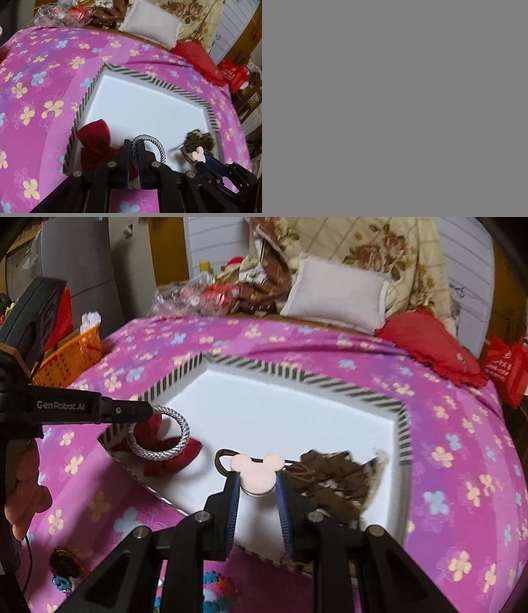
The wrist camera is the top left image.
Input: Calculate the distance from pixel [54, 102] to the white box at pixel [152, 78].
Output: 220 mm
Input: I wonder if pixel [200, 41] is further away from the camera than pixel [89, 84].
Output: Yep
Input: Between pixel [214, 168] and pixel [200, 41], how far is it?
Output: 950 mm
Input: So how far is pixel [82, 96] from pixel [89, 84]?
Output: 34 mm
Input: How far would I have to move to get from pixel [60, 115] to pixel [208, 61] in a straight line?
Output: 770 mm
Input: Need to know the nearer one: pixel [82, 96] or the white box at pixel [152, 78].
Output: Pixel [82, 96]
Input: Depth reading at pixel [214, 168]?
Output: 125 mm
